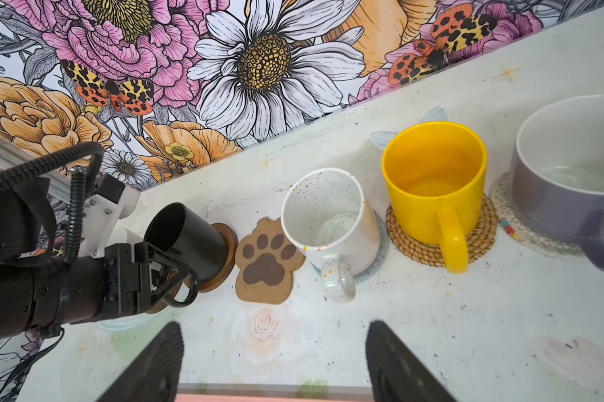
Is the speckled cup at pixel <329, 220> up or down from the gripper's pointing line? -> down
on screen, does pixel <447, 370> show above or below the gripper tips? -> below
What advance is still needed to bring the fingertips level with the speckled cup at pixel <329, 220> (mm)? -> 233 mm
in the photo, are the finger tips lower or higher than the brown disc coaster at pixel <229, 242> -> lower
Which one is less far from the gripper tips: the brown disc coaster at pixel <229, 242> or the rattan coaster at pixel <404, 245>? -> the rattan coaster
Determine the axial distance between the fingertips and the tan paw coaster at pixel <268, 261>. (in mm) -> 233 mm
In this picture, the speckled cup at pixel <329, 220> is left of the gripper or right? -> right
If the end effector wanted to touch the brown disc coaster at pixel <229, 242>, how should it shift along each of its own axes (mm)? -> left by 67 mm / down by 187 mm / forward by 285 mm
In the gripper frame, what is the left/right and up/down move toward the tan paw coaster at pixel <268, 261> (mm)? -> left by 4 mm / down by 178 mm
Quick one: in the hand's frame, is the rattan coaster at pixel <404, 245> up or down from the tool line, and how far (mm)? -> down by 109 mm
